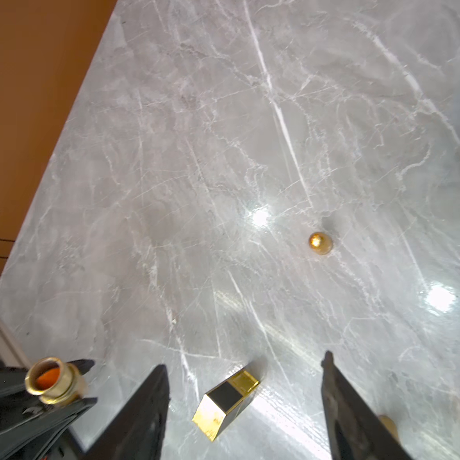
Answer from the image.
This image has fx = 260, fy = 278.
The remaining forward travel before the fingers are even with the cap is 0.14 meters.
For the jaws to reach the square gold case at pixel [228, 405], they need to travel 0.01 meters left, 0.12 meters down and 0.07 meters forward.
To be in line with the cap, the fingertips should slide 0.06 meters right.
